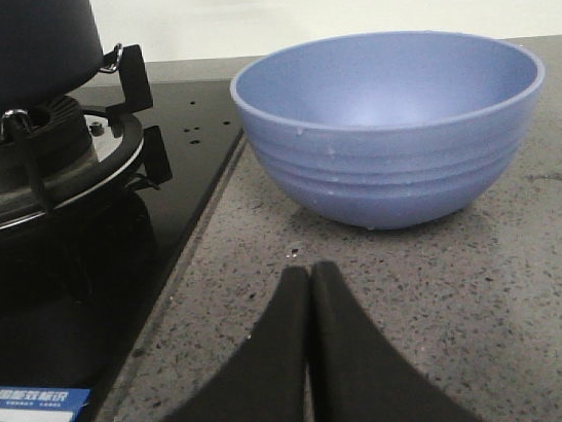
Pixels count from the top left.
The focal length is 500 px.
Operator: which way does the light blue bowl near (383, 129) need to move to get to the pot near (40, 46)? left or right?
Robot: left
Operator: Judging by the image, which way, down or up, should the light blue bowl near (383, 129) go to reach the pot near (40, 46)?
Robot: up
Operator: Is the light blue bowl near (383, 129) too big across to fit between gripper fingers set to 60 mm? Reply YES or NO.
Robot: YES
